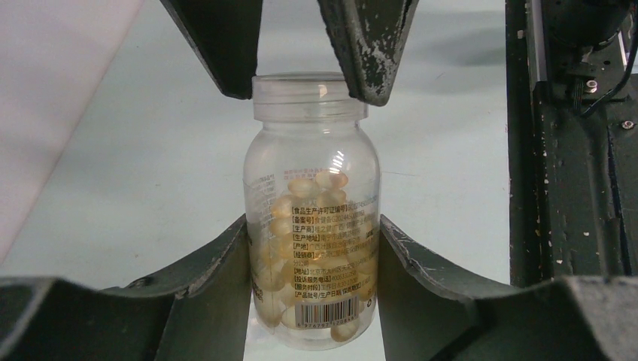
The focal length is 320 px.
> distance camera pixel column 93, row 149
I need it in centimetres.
54.7 centimetres
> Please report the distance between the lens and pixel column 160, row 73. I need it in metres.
0.585 metres
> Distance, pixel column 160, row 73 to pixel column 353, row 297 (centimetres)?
60.9 centimetres
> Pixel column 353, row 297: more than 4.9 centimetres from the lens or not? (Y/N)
Y
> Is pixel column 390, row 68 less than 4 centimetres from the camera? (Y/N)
N
